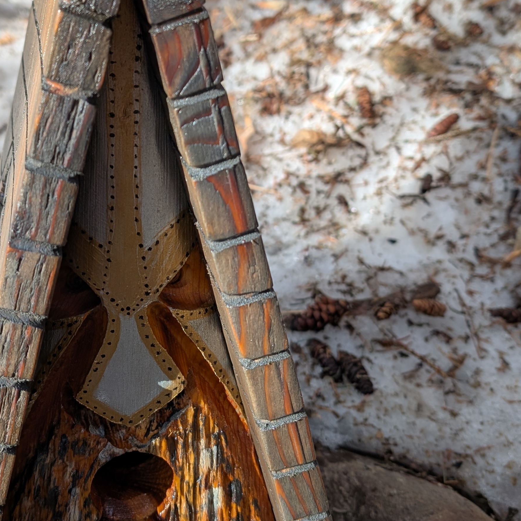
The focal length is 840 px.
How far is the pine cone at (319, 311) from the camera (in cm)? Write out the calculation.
Edge pixels: (290, 324), (349, 305)
Actual size: about 3.8 cm
Size in pixels = sqrt((349 - 290)^2 + (324 - 305)^2) = 62 px
Depth = focal length * actual size / size in pixels = 840 * 3.8 / 62 = 51.5 cm
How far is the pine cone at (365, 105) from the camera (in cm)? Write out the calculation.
Edge pixels: (361, 86), (370, 121)
Actual size: about 3.6 cm
Size in pixels = sqrt((370 - 361)^2 + (121 - 86)^2) = 36 px
Depth = focal length * actual size / size in pixels = 840 * 3.6 / 36 = 84.0 cm
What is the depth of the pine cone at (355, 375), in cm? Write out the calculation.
Edge pixels: (342, 350), (365, 394)
Actual size: about 3.4 cm
Size in pixels = sqrt((365 - 342)^2 + (394 - 350)^2) = 50 px
Depth = focal length * actual size / size in pixels = 840 * 3.4 / 50 = 57.1 cm
